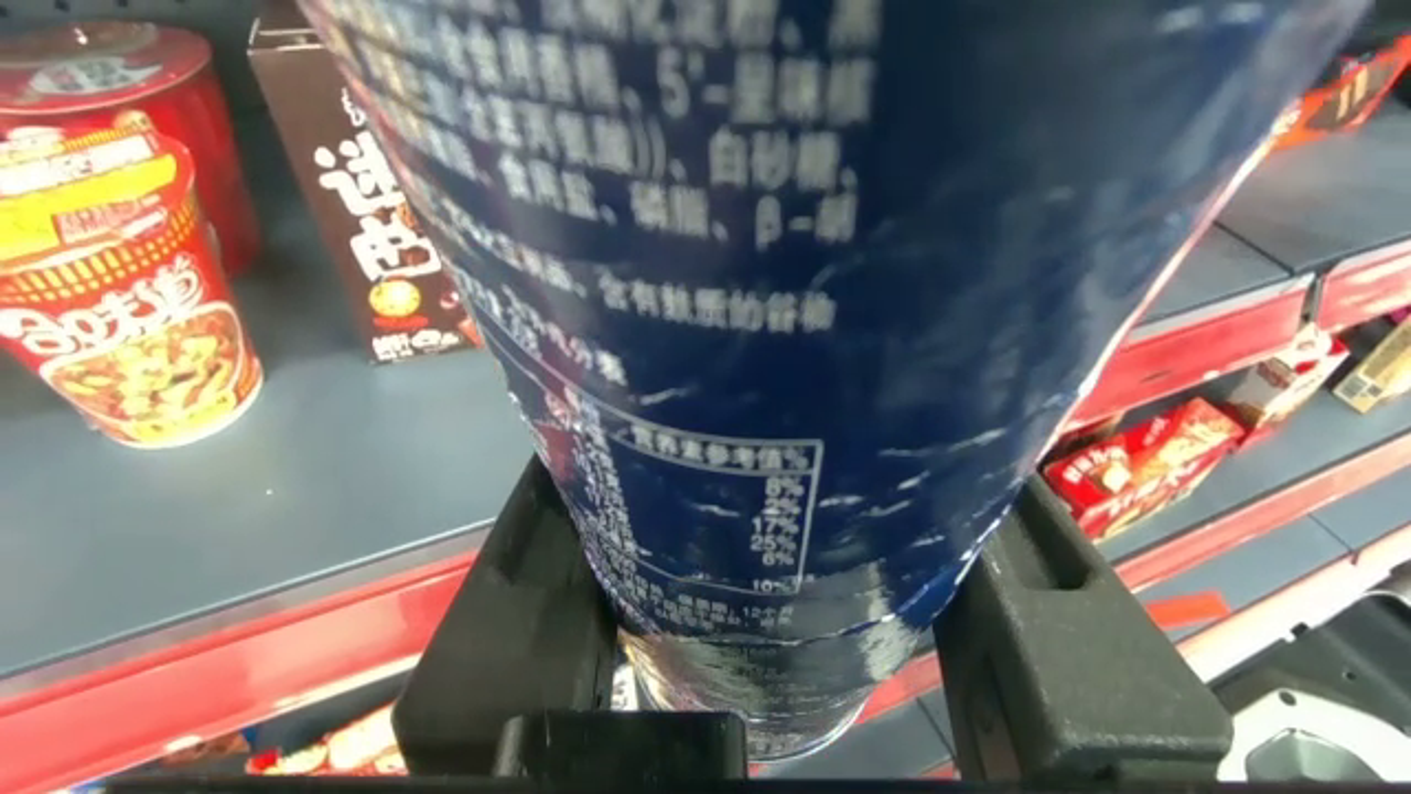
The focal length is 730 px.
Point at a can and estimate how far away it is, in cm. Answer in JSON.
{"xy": [120, 320], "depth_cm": 25.6}
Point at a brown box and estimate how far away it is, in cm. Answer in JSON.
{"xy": [408, 309], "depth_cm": 32.8}
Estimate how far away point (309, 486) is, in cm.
29.8
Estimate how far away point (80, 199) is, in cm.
25.1
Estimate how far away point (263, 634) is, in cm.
25.9
